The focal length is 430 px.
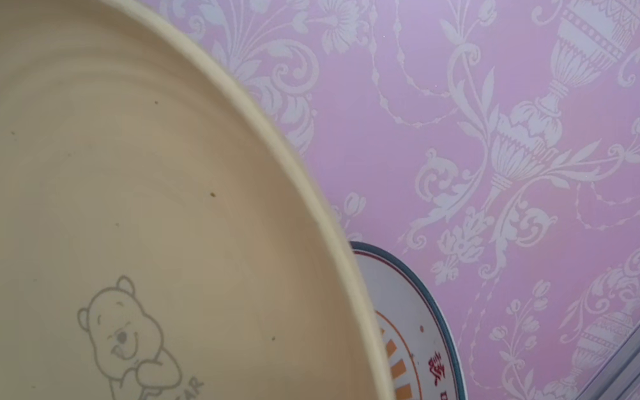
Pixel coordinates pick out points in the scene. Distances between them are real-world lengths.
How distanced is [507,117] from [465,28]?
0.094 metres

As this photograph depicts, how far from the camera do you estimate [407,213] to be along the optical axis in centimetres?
43.6

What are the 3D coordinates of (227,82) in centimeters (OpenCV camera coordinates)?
(-1.7, -2.1, 8.4)

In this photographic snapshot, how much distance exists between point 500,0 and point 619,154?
0.710 ft

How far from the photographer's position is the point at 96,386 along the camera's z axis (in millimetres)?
153

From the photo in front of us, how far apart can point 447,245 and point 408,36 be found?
21.2cm

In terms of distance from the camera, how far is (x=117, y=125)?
124 mm

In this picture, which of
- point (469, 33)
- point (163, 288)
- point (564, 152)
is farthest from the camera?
point (564, 152)

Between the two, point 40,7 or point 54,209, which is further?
point 54,209

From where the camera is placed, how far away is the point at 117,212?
13.5 centimetres

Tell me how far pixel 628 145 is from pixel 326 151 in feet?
1.070

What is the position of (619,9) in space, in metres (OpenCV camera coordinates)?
(0.281, -0.167, 0.357)

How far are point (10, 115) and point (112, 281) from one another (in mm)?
52

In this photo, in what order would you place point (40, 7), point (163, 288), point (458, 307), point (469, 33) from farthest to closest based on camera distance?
point (458, 307) → point (469, 33) → point (163, 288) → point (40, 7)

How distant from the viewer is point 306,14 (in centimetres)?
35.3

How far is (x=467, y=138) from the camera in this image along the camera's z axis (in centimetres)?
40.5

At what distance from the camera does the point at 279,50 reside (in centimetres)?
36.4

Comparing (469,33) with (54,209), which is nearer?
(54,209)

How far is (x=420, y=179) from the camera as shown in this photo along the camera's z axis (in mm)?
421

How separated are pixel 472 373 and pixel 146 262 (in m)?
0.518

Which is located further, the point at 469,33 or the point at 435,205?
the point at 435,205

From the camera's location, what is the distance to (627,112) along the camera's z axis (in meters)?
0.401

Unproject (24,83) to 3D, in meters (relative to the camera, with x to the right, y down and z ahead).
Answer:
(-0.078, -0.030, 0.130)
